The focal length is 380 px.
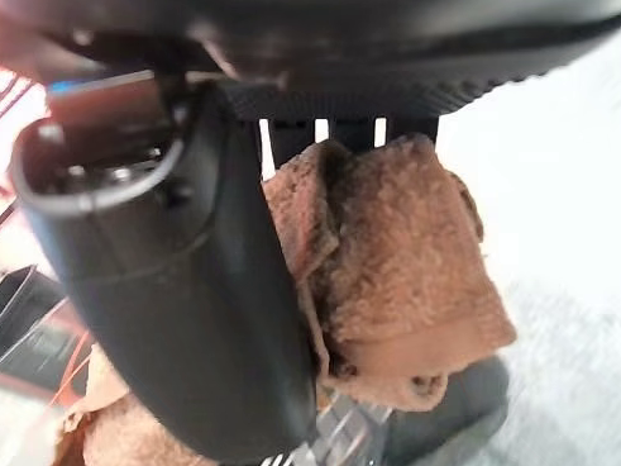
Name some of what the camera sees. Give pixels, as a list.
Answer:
- bunched towel [386,252]

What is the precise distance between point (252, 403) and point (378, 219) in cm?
4.5

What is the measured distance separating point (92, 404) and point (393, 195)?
0.12 meters

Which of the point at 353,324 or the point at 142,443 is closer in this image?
the point at 353,324

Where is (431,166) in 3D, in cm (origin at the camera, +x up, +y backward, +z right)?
(1.4, -8.1, 2.6)

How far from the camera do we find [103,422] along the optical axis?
133mm

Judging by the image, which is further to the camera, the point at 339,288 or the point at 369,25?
the point at 339,288

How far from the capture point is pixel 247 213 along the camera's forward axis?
6.2 cm

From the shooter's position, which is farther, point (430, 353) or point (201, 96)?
point (430, 353)

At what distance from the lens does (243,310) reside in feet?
0.21

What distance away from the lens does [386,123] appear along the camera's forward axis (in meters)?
0.09

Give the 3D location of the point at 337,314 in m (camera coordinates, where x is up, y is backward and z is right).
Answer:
(-0.017, -0.081, 0.005)

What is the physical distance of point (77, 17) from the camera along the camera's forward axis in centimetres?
4.5

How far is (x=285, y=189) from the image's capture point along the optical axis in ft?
0.28

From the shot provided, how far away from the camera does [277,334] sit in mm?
74

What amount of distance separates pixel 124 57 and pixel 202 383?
54 mm

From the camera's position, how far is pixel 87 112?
51 millimetres
